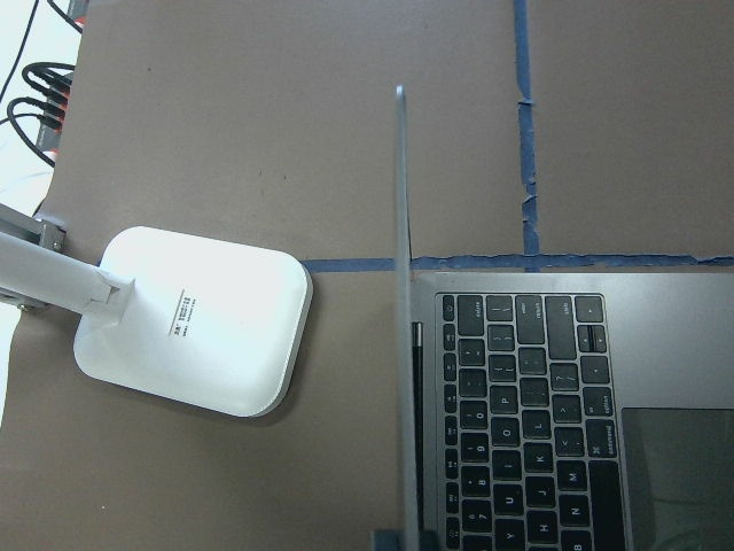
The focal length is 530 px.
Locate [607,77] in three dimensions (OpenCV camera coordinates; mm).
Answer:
(177, -148, 392)

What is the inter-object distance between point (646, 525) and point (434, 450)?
12.9 cm

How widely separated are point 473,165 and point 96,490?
36.1cm

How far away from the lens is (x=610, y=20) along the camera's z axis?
404 mm

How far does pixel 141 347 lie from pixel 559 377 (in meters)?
0.289

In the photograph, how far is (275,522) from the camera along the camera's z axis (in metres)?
0.354

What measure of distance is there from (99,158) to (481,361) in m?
0.364

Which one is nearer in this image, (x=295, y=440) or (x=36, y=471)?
(x=295, y=440)

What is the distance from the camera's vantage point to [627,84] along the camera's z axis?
15.26 inches

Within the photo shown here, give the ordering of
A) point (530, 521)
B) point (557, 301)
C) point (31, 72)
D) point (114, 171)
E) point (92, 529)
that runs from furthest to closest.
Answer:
1. point (31, 72)
2. point (114, 171)
3. point (92, 529)
4. point (557, 301)
5. point (530, 521)

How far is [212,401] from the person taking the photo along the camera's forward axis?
1.214 feet

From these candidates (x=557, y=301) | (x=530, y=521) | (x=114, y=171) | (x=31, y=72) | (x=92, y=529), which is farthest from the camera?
(x=31, y=72)

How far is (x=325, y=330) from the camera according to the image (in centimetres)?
38.2

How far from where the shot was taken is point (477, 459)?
33.4cm

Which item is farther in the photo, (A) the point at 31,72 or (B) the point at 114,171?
(A) the point at 31,72

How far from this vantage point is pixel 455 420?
343mm

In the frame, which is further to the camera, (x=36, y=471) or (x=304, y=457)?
(x=36, y=471)

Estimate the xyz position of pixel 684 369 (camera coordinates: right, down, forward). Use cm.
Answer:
(19.5, 5.6, 32.9)

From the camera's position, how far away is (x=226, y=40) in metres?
0.470

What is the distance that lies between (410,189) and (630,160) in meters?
0.155

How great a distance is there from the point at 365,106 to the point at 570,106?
155 mm

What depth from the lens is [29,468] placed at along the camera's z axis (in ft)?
1.305

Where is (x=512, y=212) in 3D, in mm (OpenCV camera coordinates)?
(103, -47, 379)
